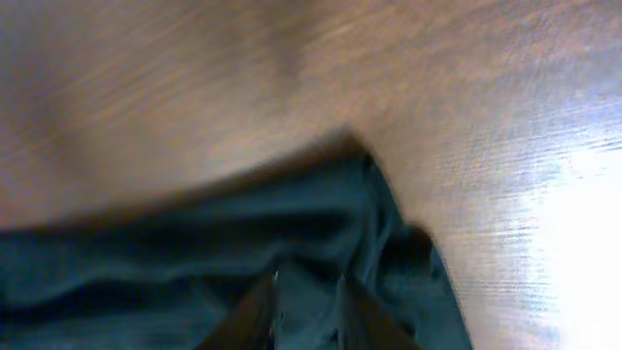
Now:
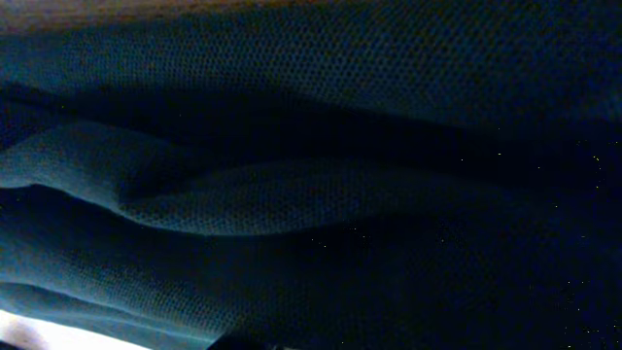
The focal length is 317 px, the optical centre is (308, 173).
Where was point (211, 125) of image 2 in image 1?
[216, 229]
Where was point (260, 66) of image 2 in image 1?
[225, 205]
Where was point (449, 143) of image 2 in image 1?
[291, 217]
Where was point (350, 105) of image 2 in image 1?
[254, 212]
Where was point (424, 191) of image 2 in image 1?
[287, 237]
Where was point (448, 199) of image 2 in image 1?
[296, 238]
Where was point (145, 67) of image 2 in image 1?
[191, 212]
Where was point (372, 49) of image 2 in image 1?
[253, 193]
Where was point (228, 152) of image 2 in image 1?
[225, 238]
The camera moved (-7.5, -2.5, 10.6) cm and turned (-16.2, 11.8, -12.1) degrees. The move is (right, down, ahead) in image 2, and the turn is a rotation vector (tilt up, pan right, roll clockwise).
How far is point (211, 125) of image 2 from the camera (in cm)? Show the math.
Match in image 1: (216, 229)
Lens distortion: small
Without the rotation = (216, 229) rotated by (16.2, -11.8, 12.1) degrees = (139, 110)
Shift in x = 139 − 211 = -72 px
Pixels from centre = 139 − 308 = -169 px
Depth = (focal length × move right − pixels from centre × move ahead) ÷ shift = (317 × (-7.5) − (-169) × 10.6) ÷ (-72) = (-2377.5 − (-1791.4)) ÷ (-72) = -586.1 ÷ (-72) = 8.1 cm
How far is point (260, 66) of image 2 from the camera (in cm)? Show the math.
Match in image 1: (225, 205)
Lens distortion: small
Without the rotation = (225, 205) rotated by (16.2, -11.8, 12.1) degrees = (152, 86)
Shift in x = 152 − 260 = -108 px
Pixels from centre = 152 − 308 = -156 px
Depth = (focal length × move right − pixels from centre × move ahead) ÷ shift = (317 × (-7.5) − (-156) × 10.6) ÷ (-108) = (-2377.5 − (-1653.6)) ÷ (-108) = -723.9 ÷ (-108) = 6.7 cm
